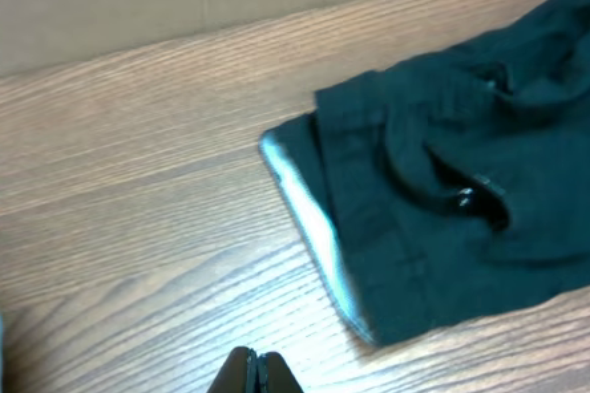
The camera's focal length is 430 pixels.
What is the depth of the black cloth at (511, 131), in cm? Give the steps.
True span ≈ 23.9 cm
Edge pixels: (472, 40), (579, 286)
Span in the image = √((579 - 472)² + (286 - 40)²) = 268 px
Depth = focal length · true span / span in the image = 430 · 23.9 / 268 = 38.3 cm
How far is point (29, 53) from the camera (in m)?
0.439
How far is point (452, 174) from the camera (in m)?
0.365
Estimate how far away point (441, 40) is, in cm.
47.8
